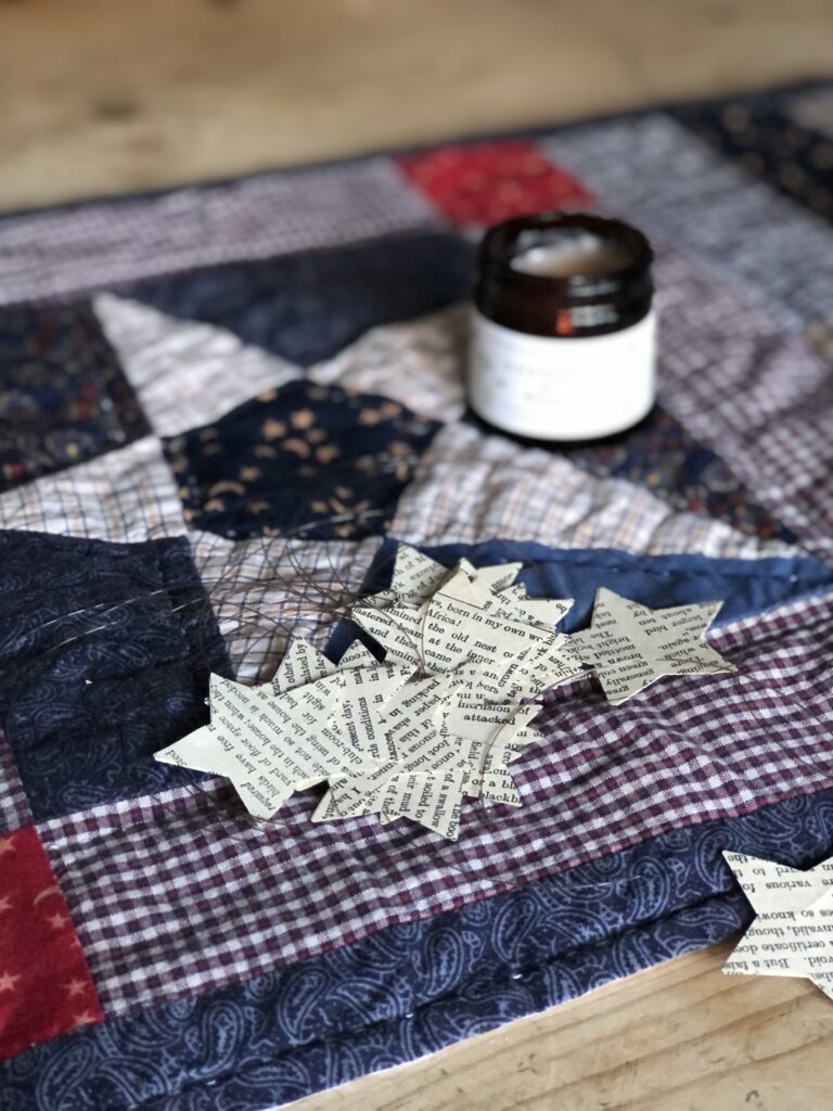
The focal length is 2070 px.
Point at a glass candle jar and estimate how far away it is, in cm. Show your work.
Pixel: (562, 328)
Endpoints: (558, 438), (568, 215)
Size in the image = sqrt((568 - 558)**2 + (438 - 215)**2) = 223 px
Actual size ~ 6.8 cm
Distance from the camera = focal length * actual size / size in the image = 2070 * 6.8 / 223 = 63.1 cm
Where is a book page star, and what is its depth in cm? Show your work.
Pixel: (645, 643)
Endpoints: (572, 646), (731, 663)
Size in the image = sqrt((731 - 572)**2 + (663 - 646)**2) = 160 px
Actual size ~ 4.3 cm
Distance from the camera = focal length * actual size / size in the image = 2070 * 4.3 / 160 = 55.6 cm
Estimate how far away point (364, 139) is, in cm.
86.5
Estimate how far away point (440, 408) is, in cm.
65.4
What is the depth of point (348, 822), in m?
0.510
